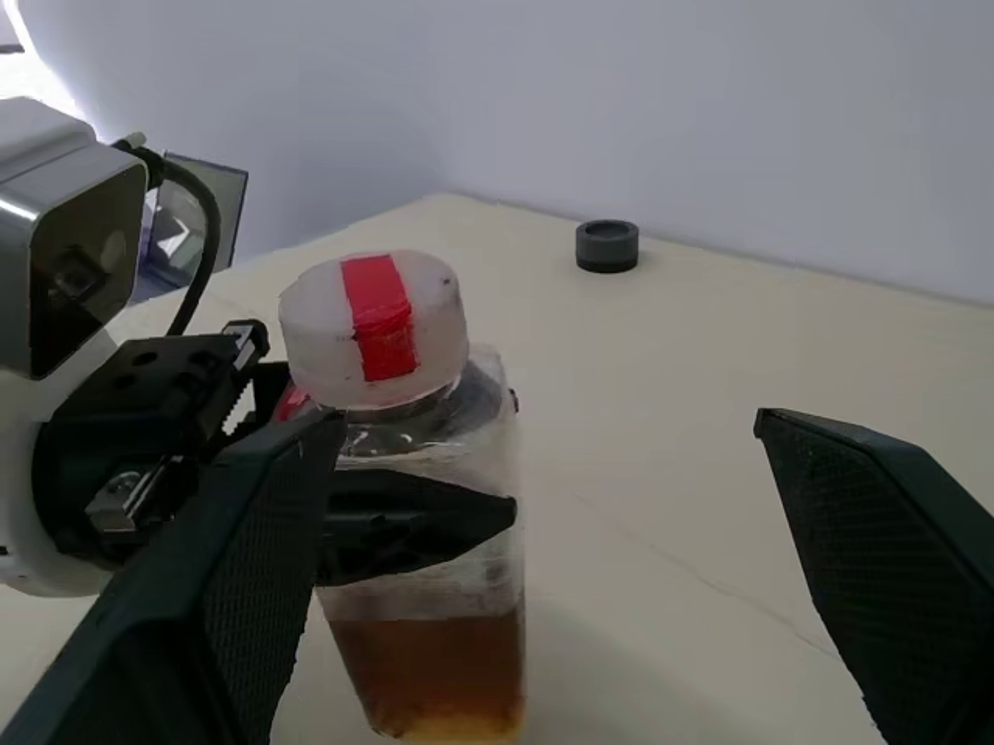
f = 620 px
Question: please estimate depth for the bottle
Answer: about 13.6 cm

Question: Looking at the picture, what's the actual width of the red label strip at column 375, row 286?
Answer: about 1.2 cm

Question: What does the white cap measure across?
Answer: about 4.0 cm

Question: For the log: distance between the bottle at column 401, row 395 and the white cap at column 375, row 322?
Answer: about 1.9 cm

